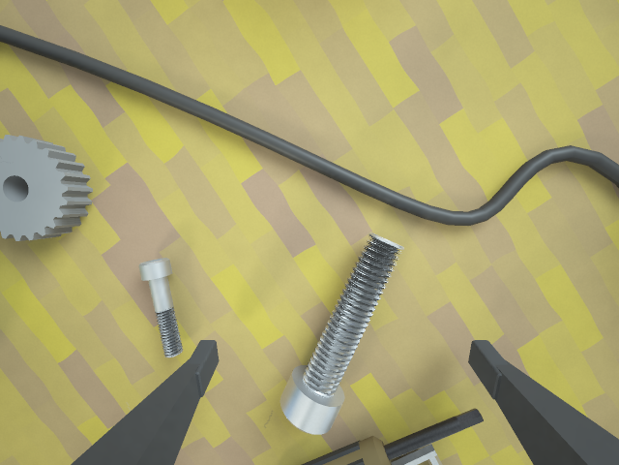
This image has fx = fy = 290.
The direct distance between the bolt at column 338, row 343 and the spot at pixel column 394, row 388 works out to 4.6 cm.
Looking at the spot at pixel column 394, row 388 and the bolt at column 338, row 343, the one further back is the spot at pixel column 394, row 388.
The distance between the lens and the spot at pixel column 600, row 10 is 12.3 cm.
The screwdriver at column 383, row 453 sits 13.0 cm from the camera.
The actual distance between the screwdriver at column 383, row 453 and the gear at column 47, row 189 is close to 18.1 cm.
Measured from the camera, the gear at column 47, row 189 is 12.0 cm away.
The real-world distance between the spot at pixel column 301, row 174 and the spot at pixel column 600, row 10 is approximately 14.1 cm.
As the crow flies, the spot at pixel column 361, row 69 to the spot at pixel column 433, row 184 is 5.9 cm.
